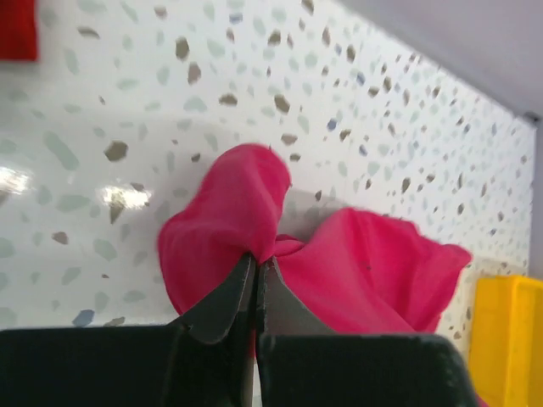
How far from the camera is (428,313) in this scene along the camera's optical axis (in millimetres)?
424

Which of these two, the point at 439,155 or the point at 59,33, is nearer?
the point at 59,33

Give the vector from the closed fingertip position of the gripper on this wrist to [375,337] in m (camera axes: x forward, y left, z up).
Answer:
(-0.115, -0.018, 0.011)

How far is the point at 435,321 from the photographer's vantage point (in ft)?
1.43

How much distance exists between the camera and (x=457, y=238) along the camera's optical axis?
52.3 cm

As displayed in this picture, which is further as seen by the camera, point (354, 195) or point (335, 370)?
point (354, 195)

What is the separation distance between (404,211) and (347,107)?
0.541 feet

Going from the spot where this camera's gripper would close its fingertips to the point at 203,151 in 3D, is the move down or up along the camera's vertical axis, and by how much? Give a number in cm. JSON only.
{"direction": "up", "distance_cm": 7.6}

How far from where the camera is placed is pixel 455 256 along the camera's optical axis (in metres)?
0.45

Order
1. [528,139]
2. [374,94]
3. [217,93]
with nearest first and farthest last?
[217,93], [374,94], [528,139]

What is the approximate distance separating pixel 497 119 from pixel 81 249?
0.68 m

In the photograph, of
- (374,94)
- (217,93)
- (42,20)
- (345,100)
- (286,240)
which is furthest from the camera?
(374,94)

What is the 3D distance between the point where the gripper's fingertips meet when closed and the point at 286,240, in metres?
0.20

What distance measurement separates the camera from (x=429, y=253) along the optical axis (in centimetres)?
42.3

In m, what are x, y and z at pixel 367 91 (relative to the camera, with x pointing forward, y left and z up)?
(0.424, -0.117, 0.148)

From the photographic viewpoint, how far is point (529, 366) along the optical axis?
634 millimetres

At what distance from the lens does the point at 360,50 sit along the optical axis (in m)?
0.42

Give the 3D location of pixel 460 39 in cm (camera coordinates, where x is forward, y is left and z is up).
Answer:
(48.0, -26.9, 24.5)

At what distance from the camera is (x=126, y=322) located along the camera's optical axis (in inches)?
10.68

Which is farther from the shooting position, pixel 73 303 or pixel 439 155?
pixel 439 155

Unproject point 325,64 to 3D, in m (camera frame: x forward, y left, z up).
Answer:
(0.388, -0.057, 0.168)

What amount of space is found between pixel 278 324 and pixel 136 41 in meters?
0.29

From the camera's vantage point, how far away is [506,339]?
0.48m

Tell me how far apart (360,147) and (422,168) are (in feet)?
0.41

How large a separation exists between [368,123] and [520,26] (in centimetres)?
25.2

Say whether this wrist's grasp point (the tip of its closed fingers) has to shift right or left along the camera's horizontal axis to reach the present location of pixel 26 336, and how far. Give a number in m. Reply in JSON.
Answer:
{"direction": "left", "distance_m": 0.017}

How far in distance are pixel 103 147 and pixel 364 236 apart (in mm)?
280
